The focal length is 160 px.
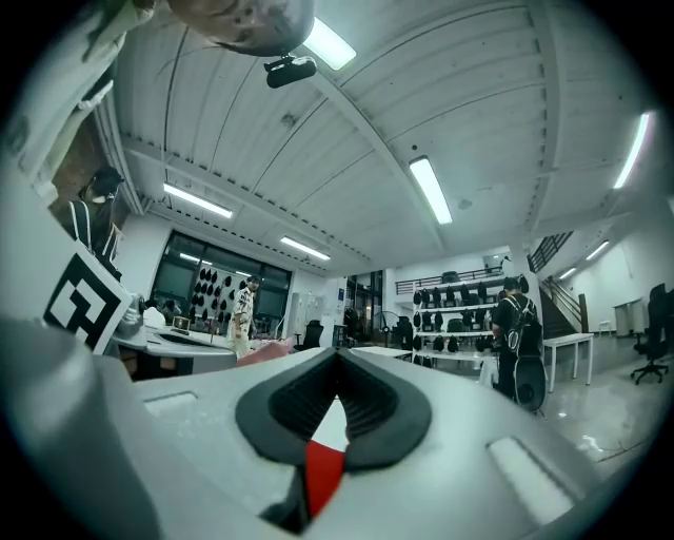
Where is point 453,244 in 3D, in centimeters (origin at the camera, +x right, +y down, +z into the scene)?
(259.8, -59.1, 304.9)

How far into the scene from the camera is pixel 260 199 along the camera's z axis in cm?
236.0

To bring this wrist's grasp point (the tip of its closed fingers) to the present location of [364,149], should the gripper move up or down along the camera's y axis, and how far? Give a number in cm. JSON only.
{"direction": "up", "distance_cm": 140.1}

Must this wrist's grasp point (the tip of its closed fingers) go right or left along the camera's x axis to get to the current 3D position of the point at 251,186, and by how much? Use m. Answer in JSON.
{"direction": "left", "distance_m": 1.292}

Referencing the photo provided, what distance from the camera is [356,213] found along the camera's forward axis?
8.626 ft

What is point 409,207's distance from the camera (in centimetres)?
231.6

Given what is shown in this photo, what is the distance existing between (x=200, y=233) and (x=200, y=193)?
153.6 cm

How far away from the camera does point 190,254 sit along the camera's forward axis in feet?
10.298

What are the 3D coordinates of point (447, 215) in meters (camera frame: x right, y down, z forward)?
(1.475, -0.734, 1.812)

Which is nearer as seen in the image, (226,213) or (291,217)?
(226,213)

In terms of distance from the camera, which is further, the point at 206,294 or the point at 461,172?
the point at 206,294

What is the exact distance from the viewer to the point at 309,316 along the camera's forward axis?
4401 mm

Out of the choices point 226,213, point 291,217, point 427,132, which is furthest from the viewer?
point 291,217

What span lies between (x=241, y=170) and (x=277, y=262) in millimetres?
2960

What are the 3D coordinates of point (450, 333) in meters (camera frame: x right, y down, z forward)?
(1.884, 1.041, 2.208)

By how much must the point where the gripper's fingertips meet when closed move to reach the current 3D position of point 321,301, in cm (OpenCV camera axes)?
(-44.4, 89.1, 479.1)

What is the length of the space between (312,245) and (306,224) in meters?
0.874

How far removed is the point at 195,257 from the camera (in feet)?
10.522

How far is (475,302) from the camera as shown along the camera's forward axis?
2.114 metres

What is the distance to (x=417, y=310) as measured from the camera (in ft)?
8.958

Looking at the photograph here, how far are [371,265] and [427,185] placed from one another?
306.3cm

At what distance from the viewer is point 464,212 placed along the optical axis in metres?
2.159

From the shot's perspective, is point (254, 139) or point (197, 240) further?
point (197, 240)

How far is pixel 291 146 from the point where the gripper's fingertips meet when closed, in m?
2.090

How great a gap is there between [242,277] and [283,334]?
1979mm

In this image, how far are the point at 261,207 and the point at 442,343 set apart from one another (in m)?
3.728

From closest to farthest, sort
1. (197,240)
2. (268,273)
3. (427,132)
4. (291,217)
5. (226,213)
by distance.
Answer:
(427,132) → (226,213) → (291,217) → (197,240) → (268,273)
